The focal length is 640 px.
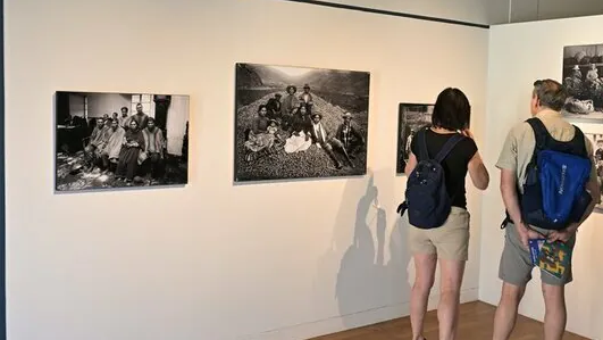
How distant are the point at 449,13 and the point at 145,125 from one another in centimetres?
255

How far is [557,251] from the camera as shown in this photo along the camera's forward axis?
3.40 metres

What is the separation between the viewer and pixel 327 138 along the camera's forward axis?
167 inches

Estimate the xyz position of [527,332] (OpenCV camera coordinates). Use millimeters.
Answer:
(1604, 1153, 4491)

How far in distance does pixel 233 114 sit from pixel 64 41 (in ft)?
3.39

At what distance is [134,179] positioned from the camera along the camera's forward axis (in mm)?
3593

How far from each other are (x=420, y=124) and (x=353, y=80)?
2.39 feet

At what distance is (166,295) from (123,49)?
4.69 ft

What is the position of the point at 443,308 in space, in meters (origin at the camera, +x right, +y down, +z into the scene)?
(0.81, 0.79, 3.62)

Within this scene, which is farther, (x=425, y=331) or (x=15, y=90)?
(x=425, y=331)

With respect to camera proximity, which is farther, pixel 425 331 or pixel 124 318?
pixel 425 331

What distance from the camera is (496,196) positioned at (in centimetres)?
500

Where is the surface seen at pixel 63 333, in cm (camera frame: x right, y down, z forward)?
(-128, 88, 351)

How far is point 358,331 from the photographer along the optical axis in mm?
4513

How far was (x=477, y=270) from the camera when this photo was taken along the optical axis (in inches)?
205

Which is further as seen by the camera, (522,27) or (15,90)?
(522,27)

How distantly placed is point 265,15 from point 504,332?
7.73 ft

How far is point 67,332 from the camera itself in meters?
3.52

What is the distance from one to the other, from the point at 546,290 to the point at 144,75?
8.33 ft

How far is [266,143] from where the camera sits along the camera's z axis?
13.2ft

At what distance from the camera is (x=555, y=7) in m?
5.47
